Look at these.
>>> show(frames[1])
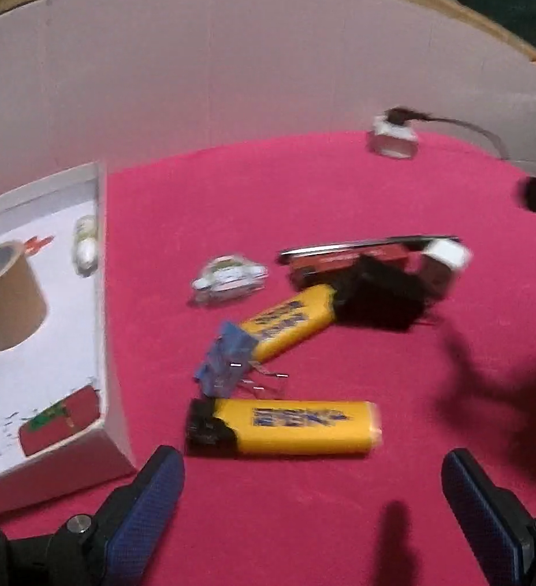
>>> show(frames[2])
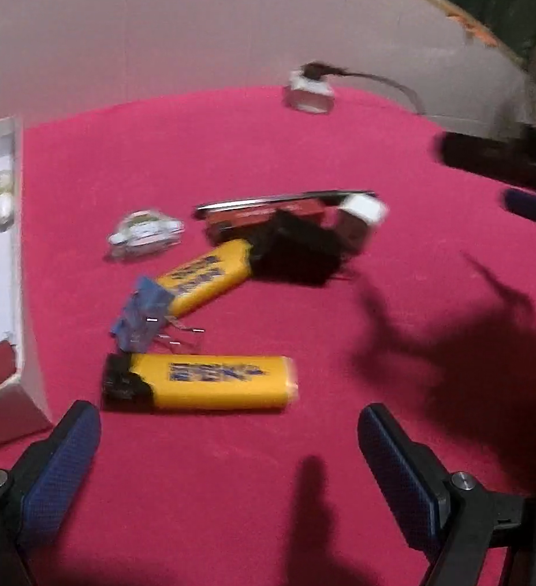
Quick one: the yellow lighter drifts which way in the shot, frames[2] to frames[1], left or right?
right
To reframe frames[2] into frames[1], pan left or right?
left
